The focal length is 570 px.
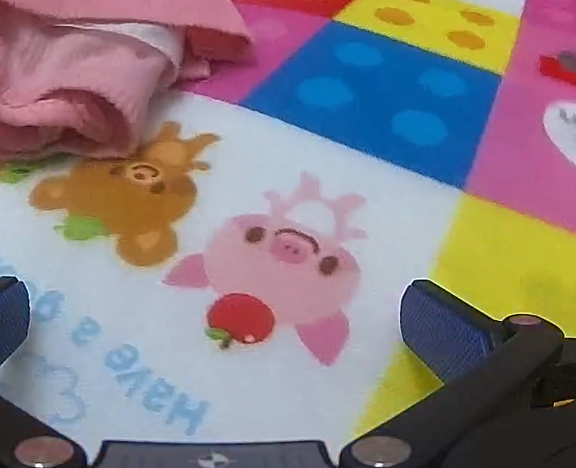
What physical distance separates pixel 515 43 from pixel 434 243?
0.576ft

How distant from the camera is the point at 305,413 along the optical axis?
0.137 metres

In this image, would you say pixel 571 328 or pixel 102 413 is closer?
pixel 102 413

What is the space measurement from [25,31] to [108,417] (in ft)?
0.496

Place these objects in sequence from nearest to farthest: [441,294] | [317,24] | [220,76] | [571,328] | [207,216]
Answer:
[441,294] < [571,328] < [207,216] < [220,76] < [317,24]

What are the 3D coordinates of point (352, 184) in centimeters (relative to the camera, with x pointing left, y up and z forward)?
(-2.3, 1.7, 19.8)

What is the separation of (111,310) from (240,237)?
0.047 metres

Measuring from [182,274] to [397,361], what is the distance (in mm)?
66

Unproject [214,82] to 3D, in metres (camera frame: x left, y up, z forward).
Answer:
(0.031, 0.065, 0.236)

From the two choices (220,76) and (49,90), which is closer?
(49,90)

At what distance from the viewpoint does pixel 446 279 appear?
6.69 inches

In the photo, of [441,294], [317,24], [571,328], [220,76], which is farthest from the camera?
[317,24]

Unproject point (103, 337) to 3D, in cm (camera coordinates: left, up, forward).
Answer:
(4.9, -2.9, 14.6)

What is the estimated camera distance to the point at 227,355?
0.483 ft

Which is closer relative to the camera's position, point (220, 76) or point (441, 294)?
point (441, 294)

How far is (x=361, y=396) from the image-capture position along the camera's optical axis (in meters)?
0.142

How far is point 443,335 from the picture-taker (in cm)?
11.7

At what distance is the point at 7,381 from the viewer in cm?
13.2

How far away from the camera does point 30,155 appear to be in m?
0.195

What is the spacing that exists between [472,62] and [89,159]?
7.46 inches

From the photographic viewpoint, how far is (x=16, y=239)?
165 millimetres

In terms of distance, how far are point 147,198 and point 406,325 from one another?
95mm

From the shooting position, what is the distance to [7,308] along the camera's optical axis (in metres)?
0.113
